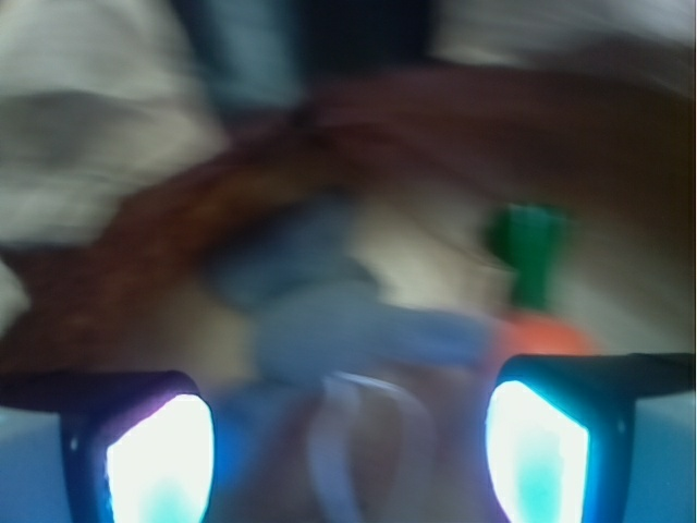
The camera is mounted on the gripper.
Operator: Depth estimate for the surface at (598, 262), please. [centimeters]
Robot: 11.7 centimeters
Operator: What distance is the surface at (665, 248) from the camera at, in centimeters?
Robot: 10.9 centimeters
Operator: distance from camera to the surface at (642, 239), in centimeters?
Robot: 11.2 centimeters
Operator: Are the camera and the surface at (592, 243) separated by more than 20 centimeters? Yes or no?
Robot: no
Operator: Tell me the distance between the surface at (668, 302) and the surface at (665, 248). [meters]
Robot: 0.018 meters
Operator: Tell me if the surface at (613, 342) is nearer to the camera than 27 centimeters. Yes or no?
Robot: yes
